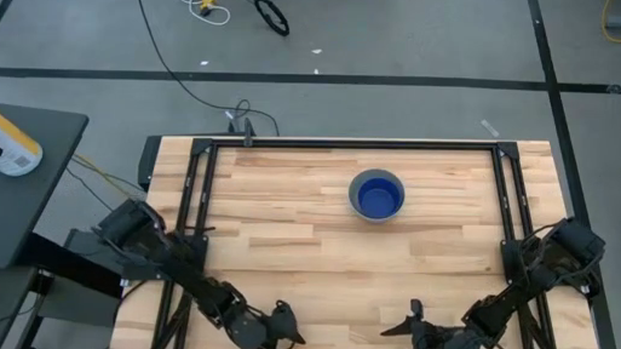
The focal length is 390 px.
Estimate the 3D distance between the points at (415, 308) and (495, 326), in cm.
17.0
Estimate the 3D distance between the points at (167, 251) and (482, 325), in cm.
63.3
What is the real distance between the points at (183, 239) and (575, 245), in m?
0.830
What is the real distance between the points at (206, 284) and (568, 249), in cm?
67.6
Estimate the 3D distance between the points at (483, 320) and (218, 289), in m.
0.550
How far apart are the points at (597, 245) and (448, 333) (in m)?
0.340
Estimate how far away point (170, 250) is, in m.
0.682
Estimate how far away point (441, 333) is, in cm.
82.3
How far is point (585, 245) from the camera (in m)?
0.648
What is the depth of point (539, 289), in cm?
67.9
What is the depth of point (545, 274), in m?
0.667
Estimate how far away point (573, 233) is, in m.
0.655
